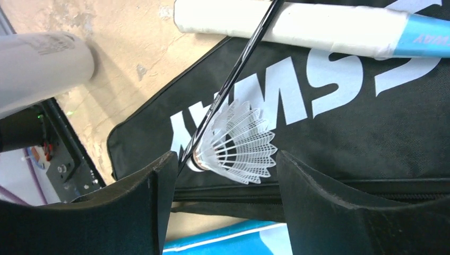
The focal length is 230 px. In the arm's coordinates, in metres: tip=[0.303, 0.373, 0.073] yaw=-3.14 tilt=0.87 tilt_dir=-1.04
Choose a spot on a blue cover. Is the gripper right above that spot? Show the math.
Blue cover: pixel (258, 237)
Where the gripper would land: (259, 139)
Offset right in the image ≈ 0.004 m
Offset up in the image ≈ -0.088 m
Image right, in the arm's axes = (cos(yaw), sin(yaw)) = (cos(-3.14), sin(-3.14)) = (-1.000, -0.002)
Image up, in the arm's axes = (-sin(yaw), cos(yaw)) = (0.002, -1.000)
Move = offset right × image right + offset up × image up = 0.004 × (-1.000, -0.002) + (-0.088) × (0.002, -1.000) = (-0.004, 0.088) m
New position = tip + move = (0.303, 0.373) + (-0.004, 0.088) = (0.299, 0.461) m
Distance to move = √((-0.004)² + 0.088²) = 0.088 m
Lined up (within 0.02 m)? 0.088 ≥ 0.02, so no
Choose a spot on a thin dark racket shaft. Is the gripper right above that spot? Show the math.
Thin dark racket shaft: pixel (244, 54)
Where the gripper would land: (259, 139)
Offset right in the image ≈ 0.002 m
Offset up in the image ≈ 0.065 m
Image right, in the arm's axes = (cos(yaw), sin(yaw)) = (cos(-3.14), sin(-3.14)) = (-1.000, -0.002)
Image up, in the arm's axes = (-sin(yaw), cos(yaw)) = (0.002, -1.000)
Move = offset right × image right + offset up × image up = 0.002 × (-1.000, -0.002) + 0.065 × (0.002, -1.000) = (-0.002, -0.065) m
New position = tip + move = (0.303, 0.373) + (-0.002, -0.065) = (0.301, 0.308) m
Distance to move = √((-0.002)² + (-0.065)²) = 0.065 m
Lined up (within 0.02 m)? 0.065 ≥ 0.02, so no
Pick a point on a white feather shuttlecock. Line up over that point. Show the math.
White feather shuttlecock: pixel (235, 150)
Where the gripper would land: (259, 139)
Offset right in the image ≈ -0.021 m
Offset up in the image ≈ -0.011 m
Image right, in the arm's axes = (cos(yaw), sin(yaw)) = (cos(-3.14), sin(-3.14)) = (-1.000, -0.002)
Image up, in the arm's axes = (-sin(yaw), cos(yaw)) = (0.002, -1.000)
Move = offset right × image right + offset up × image up = -0.021 × (-1.000, -0.002) + (-0.011) × (0.002, -1.000) = (0.021, 0.011) m
New position = tip + move = (0.303, 0.373) + (0.021, 0.011) = (0.324, 0.384) m
Distance to move = √(0.021² + 0.011²) = 0.024 m
Lined up already (within 0.02 m)? 0.024 ≥ 0.02, so no
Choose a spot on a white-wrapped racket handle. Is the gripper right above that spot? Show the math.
White-wrapped racket handle: pixel (366, 31)
Where the gripper would land: (259, 139)
Offset right in the image ≈ 0.072 m
Offset up in the image ≈ 0.073 m
Image right, in the arm's axes = (cos(yaw), sin(yaw)) = (cos(-3.14), sin(-3.14)) = (-1.000, -0.002)
Image up, in the arm's axes = (-sin(yaw), cos(yaw)) = (0.002, -1.000)
Move = offset right × image right + offset up × image up = 0.072 × (-1.000, -0.002) + 0.073 × (0.002, -1.000) = (-0.072, -0.073) m
New position = tip + move = (0.303, 0.373) + (-0.072, -0.073) = (0.231, 0.300) m
Distance to move = √((-0.072)² + (-0.073)²) = 0.103 m
Lined up (within 0.02 m)? 0.103 ≥ 0.02, so no
